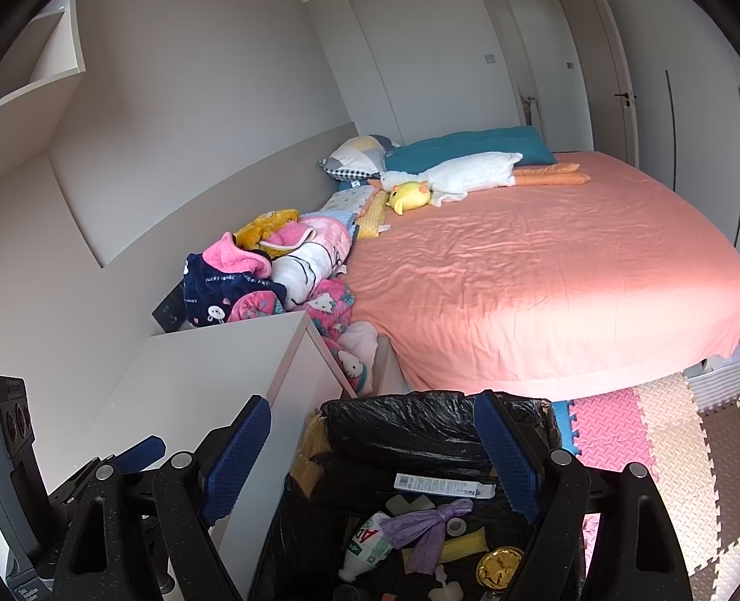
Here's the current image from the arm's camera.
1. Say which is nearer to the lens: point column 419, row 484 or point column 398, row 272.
Point column 419, row 484.
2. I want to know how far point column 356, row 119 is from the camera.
2472 mm.
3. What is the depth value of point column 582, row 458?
686 mm.
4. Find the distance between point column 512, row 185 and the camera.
1322 mm.
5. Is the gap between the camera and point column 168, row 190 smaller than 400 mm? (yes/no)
No.
